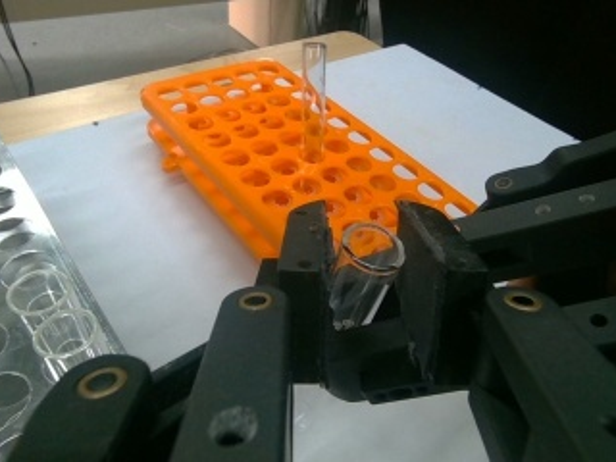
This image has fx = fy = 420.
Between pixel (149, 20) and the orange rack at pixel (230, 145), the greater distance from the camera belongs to pixel (149, 20).
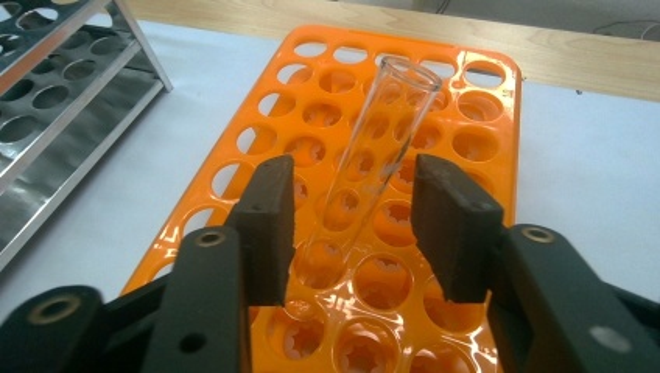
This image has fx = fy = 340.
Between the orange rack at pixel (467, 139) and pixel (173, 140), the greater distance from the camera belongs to pixel (173, 140).
